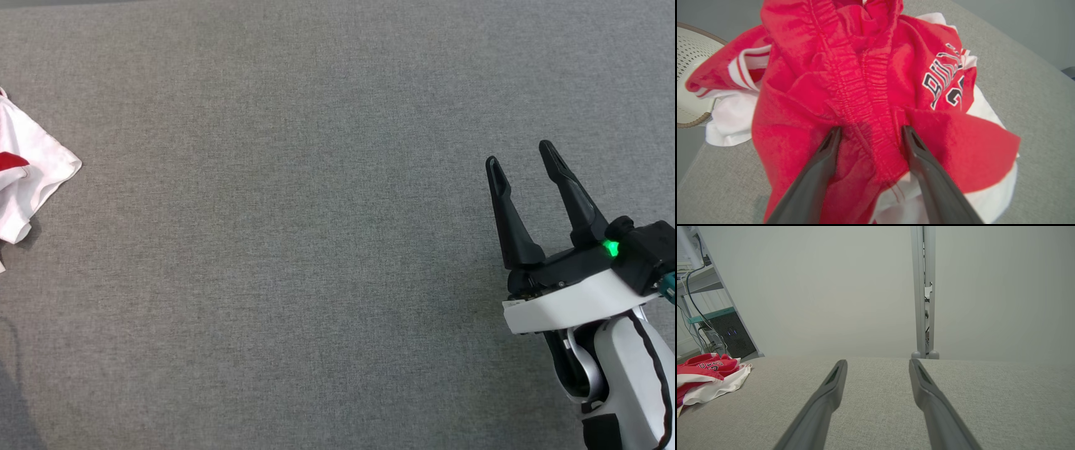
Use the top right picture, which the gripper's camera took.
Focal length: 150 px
1. Which is at a greater distance from the camera, the spot at pixel <996, 87> or the spot at pixel <746, 199>?
The spot at pixel <996, 87>.
2. Let me know the depth of the spot at pixel <1039, 194>. [cm] A rough figure will do. Don't use digits.
Seventeen centimetres.
3. What's the camera's distance to the spot at pixel <709, 131> (cm)? A rough figure will do. Don't use digits.
Fourteen centimetres.
4. What distance separates the spot at pixel <709, 131> from the spot at pixel <1014, 97> (cm)? A rough figure will do. Don't use digits.
Thirty-five centimetres.
5. Work out how far the spot at pixel <1014, 97> is from the camera's viewpoint. [cm] A rough figure will do. Don't use digits.
Twenty centimetres.
6. distance camera the spot at pixel <1026, 129>
[cm] A rough figure will do. Don't use digits.
Nineteen centimetres.
